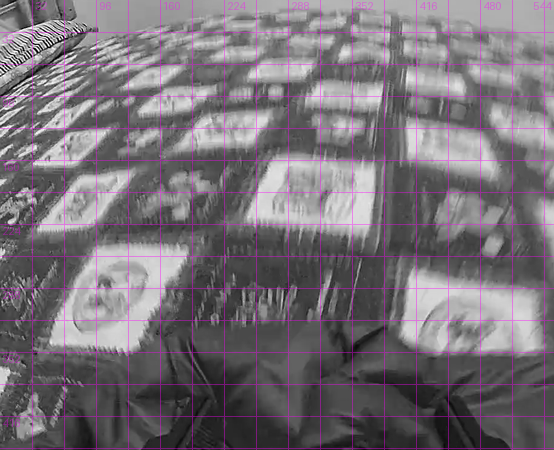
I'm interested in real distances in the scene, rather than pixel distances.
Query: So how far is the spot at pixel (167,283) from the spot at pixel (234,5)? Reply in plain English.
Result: Straight line: 1.892 m.
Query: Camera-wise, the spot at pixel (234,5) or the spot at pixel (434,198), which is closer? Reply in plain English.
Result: The closer one is the spot at pixel (434,198).
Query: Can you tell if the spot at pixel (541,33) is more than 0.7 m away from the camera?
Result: yes
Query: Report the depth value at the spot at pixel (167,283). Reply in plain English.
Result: Estimated at 0.201 m.
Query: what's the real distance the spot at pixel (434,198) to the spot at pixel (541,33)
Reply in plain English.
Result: I get 2.003 m.
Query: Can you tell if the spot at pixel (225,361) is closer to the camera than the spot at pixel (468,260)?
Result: yes
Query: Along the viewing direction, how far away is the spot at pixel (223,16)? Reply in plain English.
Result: Roughly 0.970 m.
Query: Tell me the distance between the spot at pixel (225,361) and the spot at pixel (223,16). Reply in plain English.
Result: It comes to 1.085 m.
